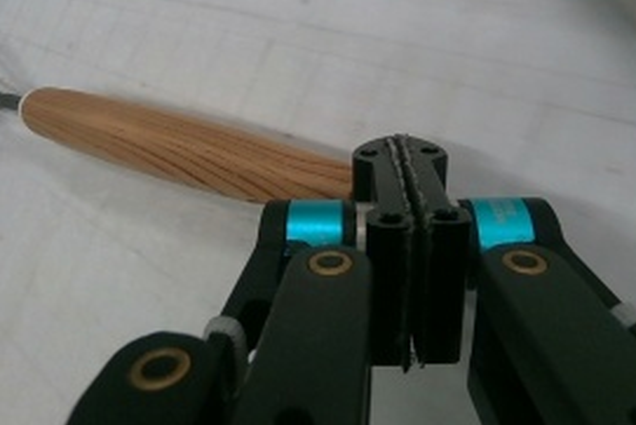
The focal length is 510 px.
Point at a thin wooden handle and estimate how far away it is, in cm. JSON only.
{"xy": [198, 153], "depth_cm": 11.3}
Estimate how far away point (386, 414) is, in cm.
9.8
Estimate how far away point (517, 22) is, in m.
0.107
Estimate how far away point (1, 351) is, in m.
0.166
